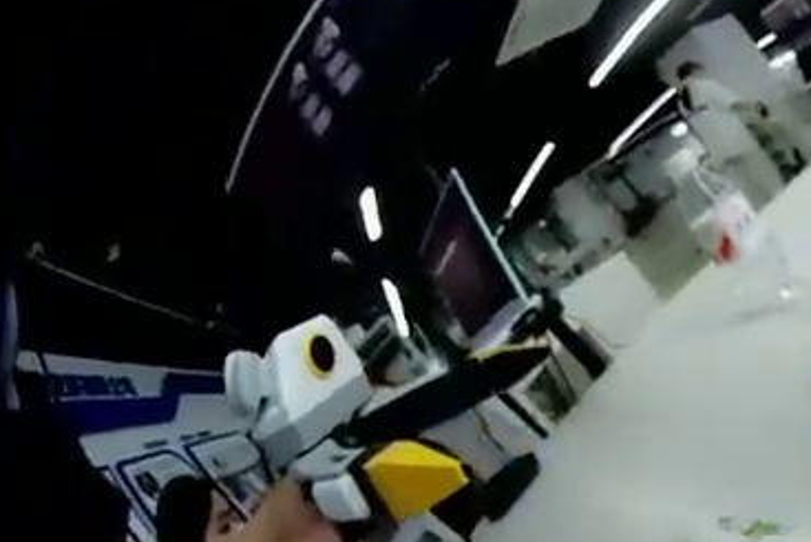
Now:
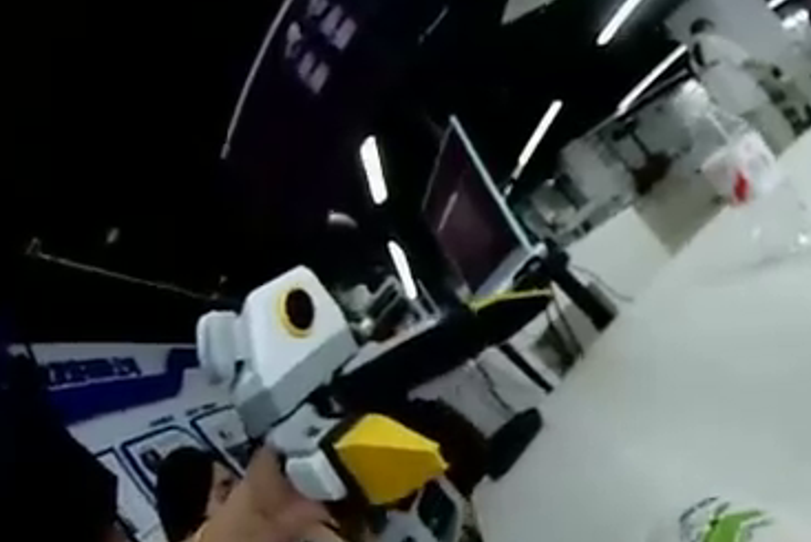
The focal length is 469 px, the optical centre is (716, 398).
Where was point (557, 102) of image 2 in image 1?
[550, 144]
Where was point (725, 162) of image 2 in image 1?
[711, 224]
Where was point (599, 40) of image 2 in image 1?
[591, 83]
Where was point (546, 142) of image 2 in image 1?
[539, 184]
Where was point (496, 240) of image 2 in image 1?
[493, 289]
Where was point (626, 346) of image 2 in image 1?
[619, 394]
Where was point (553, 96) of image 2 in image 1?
[546, 138]
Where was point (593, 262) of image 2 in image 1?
[584, 307]
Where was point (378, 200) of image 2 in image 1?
[373, 237]
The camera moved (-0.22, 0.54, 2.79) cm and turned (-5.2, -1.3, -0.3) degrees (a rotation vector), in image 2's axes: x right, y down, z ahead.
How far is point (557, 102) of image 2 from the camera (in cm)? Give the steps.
Same point in image 1: (550, 144)
Lens distortion: too large to triangulate
Depth by eye ≈ 444.6 cm
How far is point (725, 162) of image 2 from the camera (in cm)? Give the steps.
Same point in image 1: (711, 224)
Lens distortion: too large to triangulate
Depth by eye ≈ 36.0 cm
